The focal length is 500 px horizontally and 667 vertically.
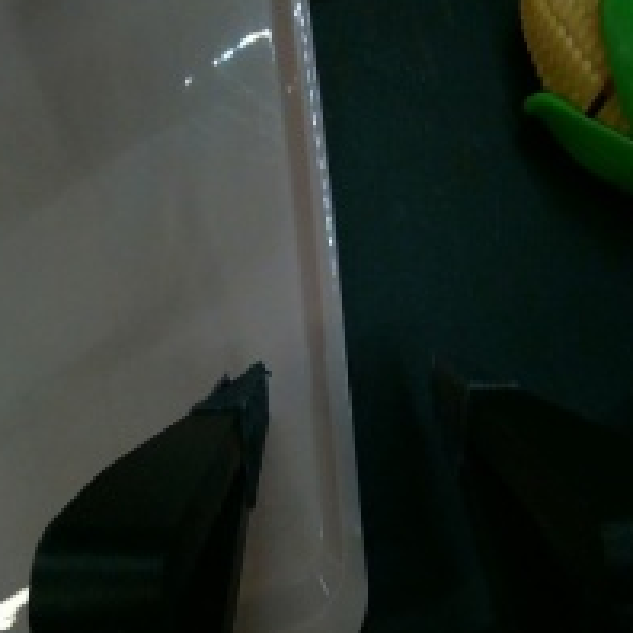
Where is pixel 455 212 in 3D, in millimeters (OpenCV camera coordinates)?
(47, -26, 171)

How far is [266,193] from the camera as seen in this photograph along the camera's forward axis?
170 millimetres

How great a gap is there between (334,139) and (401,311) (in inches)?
1.95

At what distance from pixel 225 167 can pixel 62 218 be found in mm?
56

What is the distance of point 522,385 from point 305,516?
7.9 centimetres

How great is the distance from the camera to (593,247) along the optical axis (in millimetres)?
170

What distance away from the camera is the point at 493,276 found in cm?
16.9

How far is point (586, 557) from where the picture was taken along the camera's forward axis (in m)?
0.07

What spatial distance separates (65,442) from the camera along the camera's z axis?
0.535 feet

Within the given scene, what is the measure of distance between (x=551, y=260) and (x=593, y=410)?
4.0 centimetres

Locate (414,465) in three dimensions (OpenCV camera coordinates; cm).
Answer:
(3.2, 3.7, 16.4)

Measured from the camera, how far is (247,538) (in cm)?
16.0

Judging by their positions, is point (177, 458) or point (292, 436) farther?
point (292, 436)

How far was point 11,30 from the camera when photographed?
0.17 meters

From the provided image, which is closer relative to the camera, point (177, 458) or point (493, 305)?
point (177, 458)

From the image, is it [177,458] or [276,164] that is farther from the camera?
[276,164]

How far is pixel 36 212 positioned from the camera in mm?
169

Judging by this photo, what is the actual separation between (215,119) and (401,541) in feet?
0.40

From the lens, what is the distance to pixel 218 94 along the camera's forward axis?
17.3 centimetres

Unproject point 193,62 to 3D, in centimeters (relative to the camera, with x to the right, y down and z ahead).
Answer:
(-4.2, -6.5, 17.4)

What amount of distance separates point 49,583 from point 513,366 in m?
0.14
